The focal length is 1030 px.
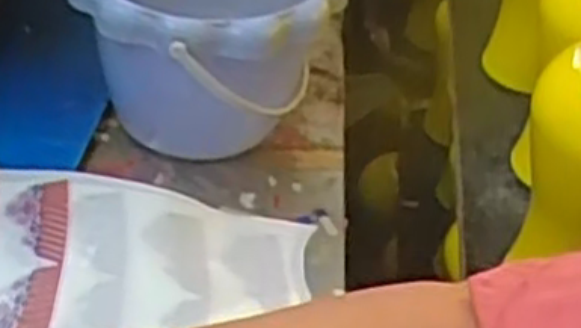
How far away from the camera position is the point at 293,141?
0.674 meters

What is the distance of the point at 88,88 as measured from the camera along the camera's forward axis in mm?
633

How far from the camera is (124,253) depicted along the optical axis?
544 mm

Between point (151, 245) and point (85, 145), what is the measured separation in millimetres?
104

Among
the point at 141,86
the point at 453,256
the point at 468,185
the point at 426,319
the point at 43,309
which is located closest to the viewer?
the point at 426,319

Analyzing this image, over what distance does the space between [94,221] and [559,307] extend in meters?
0.315

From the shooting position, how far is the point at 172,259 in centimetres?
54.8

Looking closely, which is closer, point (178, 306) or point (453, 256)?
point (178, 306)

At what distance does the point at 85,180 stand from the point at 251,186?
0.339 feet

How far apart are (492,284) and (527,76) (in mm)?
632

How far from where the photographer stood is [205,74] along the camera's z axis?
545mm

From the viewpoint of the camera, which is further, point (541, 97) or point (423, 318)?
point (541, 97)

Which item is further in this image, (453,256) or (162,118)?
(453,256)

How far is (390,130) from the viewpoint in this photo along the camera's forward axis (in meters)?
1.262

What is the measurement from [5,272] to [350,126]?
2.098 ft

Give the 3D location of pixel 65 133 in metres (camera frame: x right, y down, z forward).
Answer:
(-0.139, -0.019, 0.626)

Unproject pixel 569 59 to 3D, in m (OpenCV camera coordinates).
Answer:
(0.160, -0.060, 0.613)

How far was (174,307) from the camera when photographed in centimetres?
53.1

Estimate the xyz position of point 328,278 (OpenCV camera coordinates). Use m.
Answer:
(0.021, 0.065, 0.583)

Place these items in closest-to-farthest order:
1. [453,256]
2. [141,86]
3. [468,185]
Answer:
1. [141,86]
2. [468,185]
3. [453,256]

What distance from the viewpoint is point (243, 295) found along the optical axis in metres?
0.554

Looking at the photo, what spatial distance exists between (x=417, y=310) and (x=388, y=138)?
37.61 inches

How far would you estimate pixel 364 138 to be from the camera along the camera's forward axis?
46.58 inches
